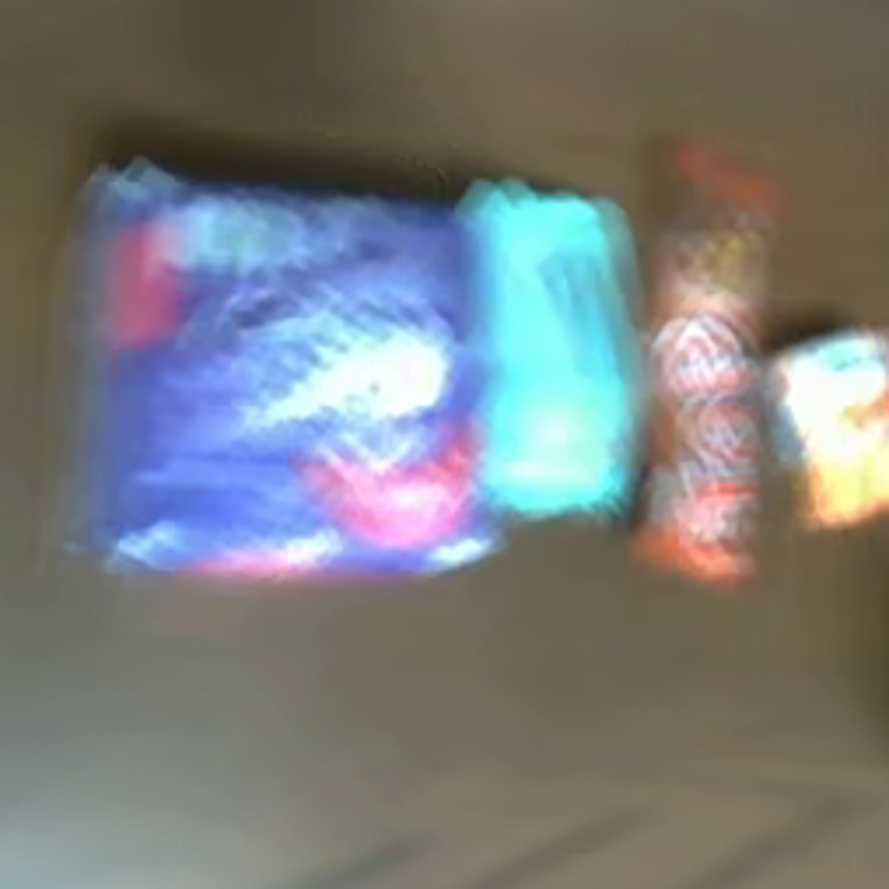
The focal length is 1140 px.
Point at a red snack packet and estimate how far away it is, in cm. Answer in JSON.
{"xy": [708, 295], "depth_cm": 49.8}
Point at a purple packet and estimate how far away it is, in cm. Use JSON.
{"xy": [288, 379], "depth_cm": 35.8}
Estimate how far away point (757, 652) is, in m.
0.481
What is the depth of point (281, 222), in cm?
36.8
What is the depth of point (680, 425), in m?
0.480
